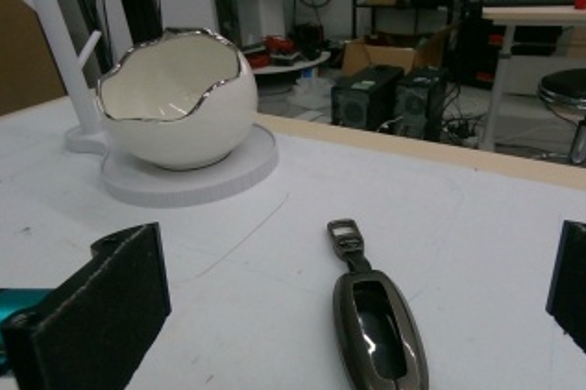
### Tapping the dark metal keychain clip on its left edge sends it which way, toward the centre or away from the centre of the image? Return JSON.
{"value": "away from the centre"}

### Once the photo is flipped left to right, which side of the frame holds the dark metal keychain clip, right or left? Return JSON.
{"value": "left"}

